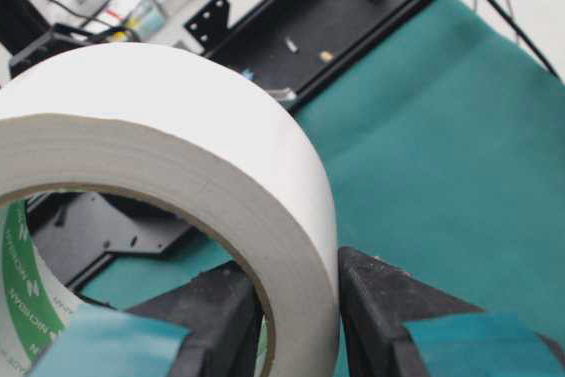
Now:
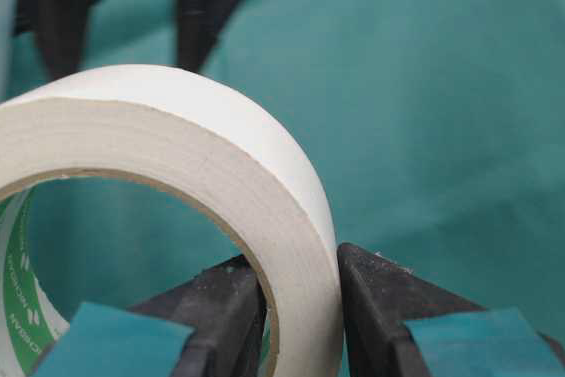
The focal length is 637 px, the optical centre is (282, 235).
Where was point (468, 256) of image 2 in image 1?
out of view
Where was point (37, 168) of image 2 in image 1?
moved
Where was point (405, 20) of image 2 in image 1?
hidden
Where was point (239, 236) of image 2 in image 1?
moved
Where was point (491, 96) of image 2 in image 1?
out of view
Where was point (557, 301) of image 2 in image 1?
out of view
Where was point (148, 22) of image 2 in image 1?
out of view
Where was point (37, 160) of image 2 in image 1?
moved
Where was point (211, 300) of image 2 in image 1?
on the gripper
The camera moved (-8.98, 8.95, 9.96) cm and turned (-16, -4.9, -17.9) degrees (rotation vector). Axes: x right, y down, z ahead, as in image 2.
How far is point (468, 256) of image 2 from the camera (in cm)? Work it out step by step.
In image 1: out of view, so can't triangulate
Estimated depth: about 38.1 cm
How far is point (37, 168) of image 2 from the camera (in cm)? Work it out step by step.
In image 1: it moved, so can't triangulate
Estimated depth: about 12.0 cm
